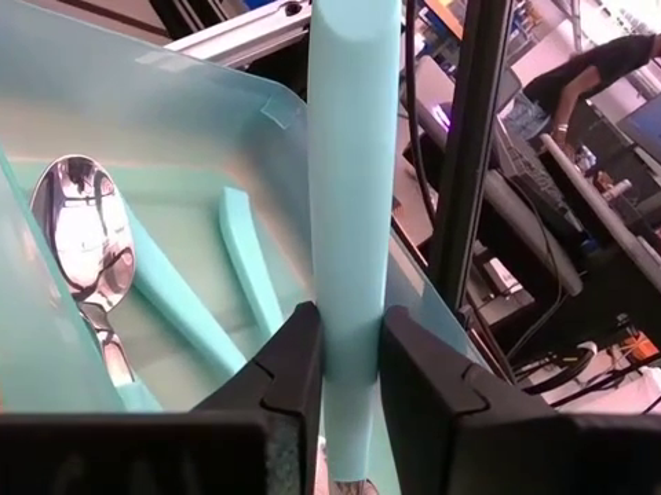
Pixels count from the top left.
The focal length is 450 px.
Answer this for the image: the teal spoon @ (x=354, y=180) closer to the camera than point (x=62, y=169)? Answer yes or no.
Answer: yes
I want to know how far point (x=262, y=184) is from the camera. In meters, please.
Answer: Maybe 0.281 m.
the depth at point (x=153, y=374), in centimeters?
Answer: It's about 16.9 cm away.
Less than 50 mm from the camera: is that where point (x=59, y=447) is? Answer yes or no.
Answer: yes
